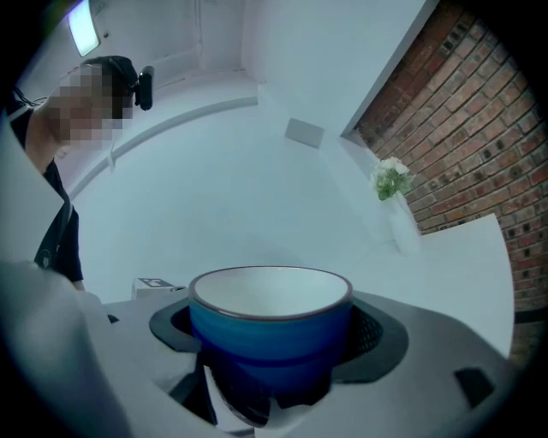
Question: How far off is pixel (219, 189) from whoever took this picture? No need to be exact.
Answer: 57 centimetres

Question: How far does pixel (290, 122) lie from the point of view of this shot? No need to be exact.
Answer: 62 centimetres

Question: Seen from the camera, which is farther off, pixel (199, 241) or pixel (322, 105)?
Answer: pixel (322, 105)

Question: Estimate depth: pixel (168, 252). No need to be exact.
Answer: 46 centimetres

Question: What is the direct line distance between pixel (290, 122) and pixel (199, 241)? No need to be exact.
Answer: 76 centimetres

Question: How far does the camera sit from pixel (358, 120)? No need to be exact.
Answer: 51 centimetres

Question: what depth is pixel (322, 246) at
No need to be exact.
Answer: 56 centimetres

